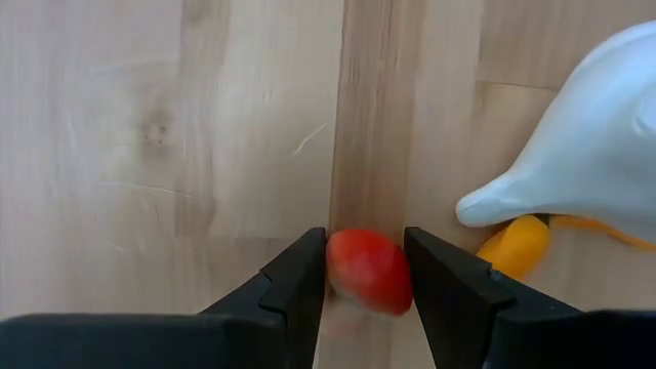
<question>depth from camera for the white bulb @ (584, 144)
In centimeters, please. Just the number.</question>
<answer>8</answer>
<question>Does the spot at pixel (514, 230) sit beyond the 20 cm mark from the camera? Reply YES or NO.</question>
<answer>NO</answer>
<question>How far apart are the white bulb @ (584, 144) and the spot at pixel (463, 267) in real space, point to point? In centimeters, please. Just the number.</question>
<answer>5</answer>
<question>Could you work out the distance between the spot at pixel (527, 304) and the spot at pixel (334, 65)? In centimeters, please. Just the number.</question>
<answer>8</answer>
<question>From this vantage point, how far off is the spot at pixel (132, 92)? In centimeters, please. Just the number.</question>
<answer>9</answer>
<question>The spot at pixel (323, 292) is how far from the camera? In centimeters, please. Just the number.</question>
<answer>10</answer>
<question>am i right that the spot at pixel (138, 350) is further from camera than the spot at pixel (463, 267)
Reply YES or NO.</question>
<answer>NO</answer>
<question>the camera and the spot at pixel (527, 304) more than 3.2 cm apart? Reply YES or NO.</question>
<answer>YES</answer>
